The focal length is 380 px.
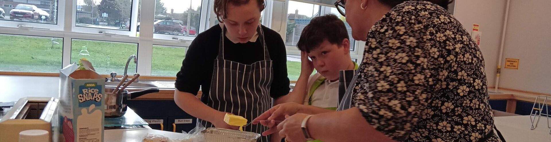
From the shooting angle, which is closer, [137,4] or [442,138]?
[442,138]

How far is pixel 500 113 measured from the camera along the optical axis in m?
2.38

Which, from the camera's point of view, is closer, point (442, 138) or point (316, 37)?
point (442, 138)

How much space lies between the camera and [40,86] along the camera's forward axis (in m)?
2.30

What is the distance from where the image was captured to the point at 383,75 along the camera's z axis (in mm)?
677

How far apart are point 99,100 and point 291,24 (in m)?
2.85

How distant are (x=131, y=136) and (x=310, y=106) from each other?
0.62m

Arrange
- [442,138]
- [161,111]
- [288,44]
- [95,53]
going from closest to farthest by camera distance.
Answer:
[442,138] < [161,111] < [95,53] < [288,44]

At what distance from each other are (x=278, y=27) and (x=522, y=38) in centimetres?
245

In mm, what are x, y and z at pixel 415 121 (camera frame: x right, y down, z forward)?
(253, 92, 692)

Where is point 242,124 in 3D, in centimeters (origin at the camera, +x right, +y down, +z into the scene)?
(-11, 18, 129)

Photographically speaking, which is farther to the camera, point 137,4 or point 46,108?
point 137,4

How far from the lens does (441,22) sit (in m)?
0.72

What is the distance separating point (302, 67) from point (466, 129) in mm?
946

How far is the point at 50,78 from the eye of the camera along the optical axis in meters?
2.71

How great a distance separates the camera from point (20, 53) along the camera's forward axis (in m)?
2.83

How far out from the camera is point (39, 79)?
2609mm

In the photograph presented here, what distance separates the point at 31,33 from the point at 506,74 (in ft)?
14.3

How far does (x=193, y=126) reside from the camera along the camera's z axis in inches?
102

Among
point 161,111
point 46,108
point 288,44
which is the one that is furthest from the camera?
point 288,44

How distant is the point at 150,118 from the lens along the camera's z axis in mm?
2451

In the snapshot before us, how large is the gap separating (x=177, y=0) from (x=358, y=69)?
2548 mm

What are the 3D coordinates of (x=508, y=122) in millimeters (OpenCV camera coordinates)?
(1142, 252, 1877)
